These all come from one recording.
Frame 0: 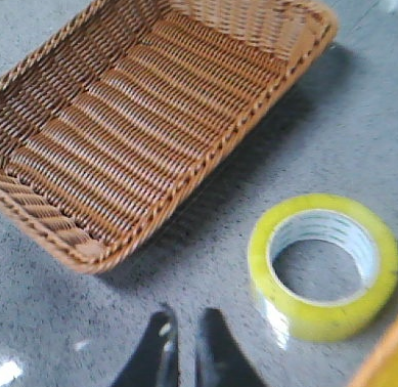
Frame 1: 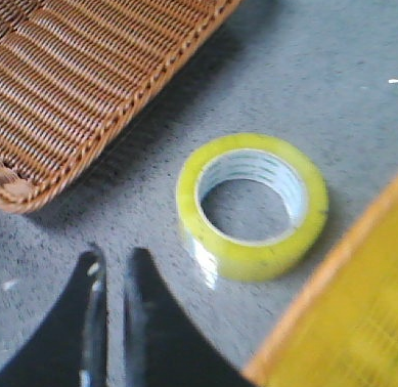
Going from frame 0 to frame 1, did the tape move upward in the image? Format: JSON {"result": "yes"}
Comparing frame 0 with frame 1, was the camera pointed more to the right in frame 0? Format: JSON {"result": "no"}
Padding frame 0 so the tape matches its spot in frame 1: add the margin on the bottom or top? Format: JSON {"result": "bottom"}
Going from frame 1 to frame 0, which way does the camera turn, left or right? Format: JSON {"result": "left"}
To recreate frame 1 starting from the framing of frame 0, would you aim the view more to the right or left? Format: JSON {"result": "right"}
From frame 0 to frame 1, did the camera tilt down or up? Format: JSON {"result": "down"}
